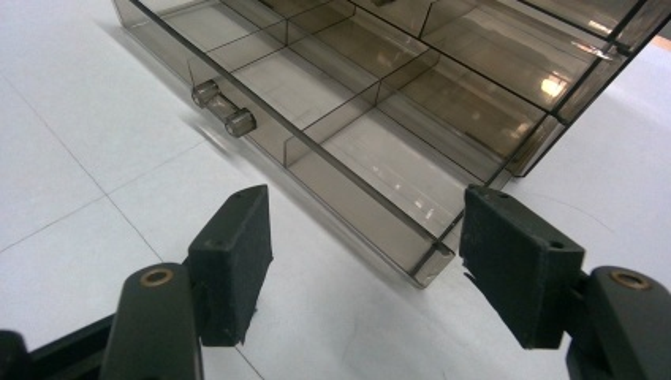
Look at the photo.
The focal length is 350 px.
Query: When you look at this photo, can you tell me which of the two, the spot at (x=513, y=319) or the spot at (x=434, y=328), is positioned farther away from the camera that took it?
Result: The spot at (x=434, y=328).
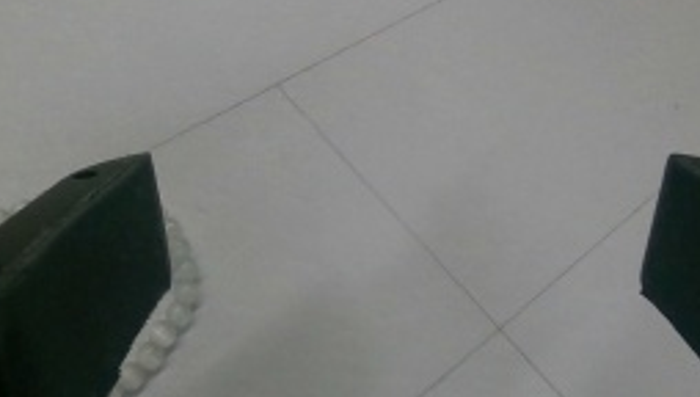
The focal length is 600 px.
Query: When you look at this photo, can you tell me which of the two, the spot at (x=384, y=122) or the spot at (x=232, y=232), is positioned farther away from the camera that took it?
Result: The spot at (x=384, y=122).
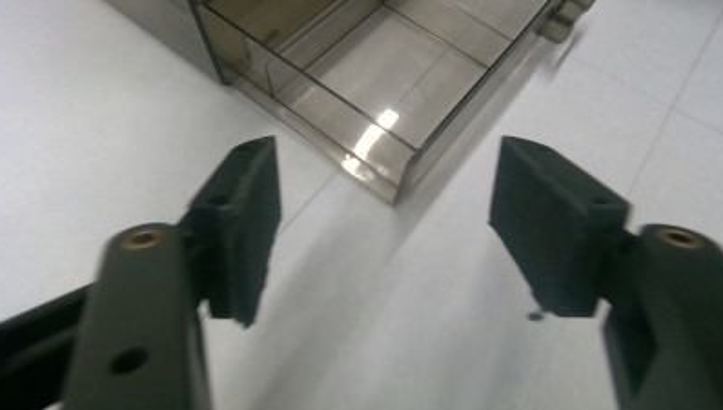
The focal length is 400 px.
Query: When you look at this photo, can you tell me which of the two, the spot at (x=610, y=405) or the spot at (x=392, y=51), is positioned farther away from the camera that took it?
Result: The spot at (x=392, y=51).
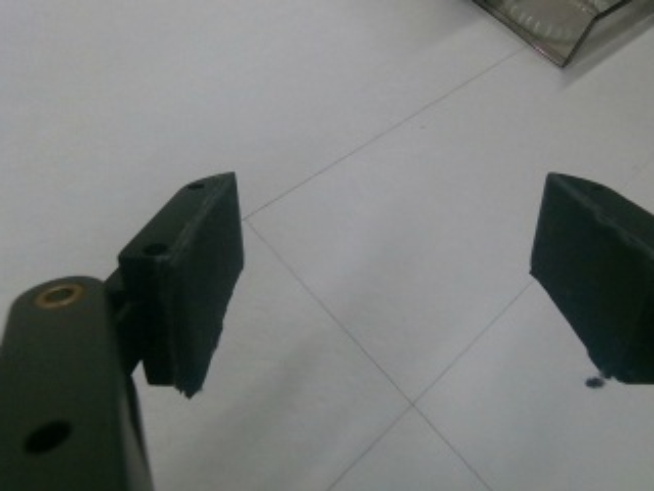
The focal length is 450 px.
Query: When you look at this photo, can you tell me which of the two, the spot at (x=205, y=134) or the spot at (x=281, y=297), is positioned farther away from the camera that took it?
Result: The spot at (x=205, y=134).
